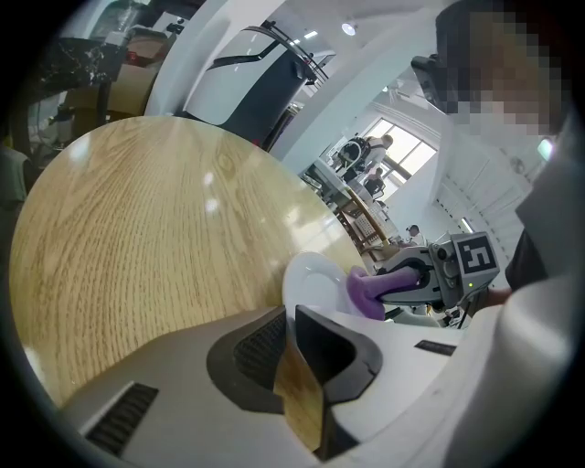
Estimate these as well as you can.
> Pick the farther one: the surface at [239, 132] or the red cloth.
Not found
> The surface at [298, 218] to the surface at [331, 296], how far (cm)?
14.6cm
> which one closer to camera, the surface at [395, 298] or the surface at [236, 227]?
The surface at [236, 227]
> Where along the depth axis is the plate, counting from the camera (cm)?
16.7cm
